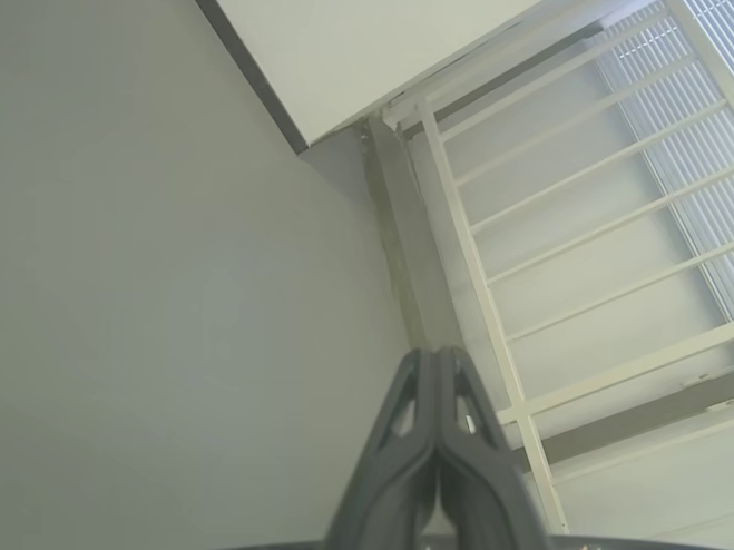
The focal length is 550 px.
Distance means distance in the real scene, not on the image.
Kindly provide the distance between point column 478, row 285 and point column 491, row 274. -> Estimated: 0.04 m.
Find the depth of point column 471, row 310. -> About 1.38 m from the camera.
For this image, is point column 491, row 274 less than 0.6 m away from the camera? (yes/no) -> no
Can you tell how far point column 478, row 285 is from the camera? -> It's 1.36 m away.
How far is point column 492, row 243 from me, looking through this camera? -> Estimated at 1.37 m.
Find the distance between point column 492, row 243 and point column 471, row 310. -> It comes to 0.18 m.
